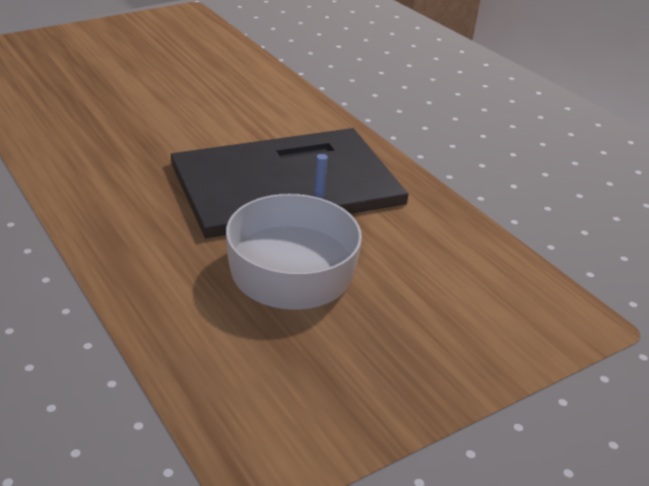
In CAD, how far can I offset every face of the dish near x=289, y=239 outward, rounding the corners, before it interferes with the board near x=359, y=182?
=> 0.6 centimeters.
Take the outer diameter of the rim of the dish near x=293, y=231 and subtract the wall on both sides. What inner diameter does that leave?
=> 7.2 centimeters.
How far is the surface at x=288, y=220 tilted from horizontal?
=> 82°.
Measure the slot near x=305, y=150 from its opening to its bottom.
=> 0.4 centimeters.
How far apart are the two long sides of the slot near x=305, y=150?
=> 1.1 centimeters.
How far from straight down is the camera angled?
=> 53°.
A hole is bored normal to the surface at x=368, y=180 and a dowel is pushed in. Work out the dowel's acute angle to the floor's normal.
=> 0°.
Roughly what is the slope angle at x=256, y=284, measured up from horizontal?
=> 85°.
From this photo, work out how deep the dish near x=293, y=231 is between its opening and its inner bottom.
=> 2.2 centimeters.
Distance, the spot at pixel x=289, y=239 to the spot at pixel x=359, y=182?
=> 7.6 centimeters.
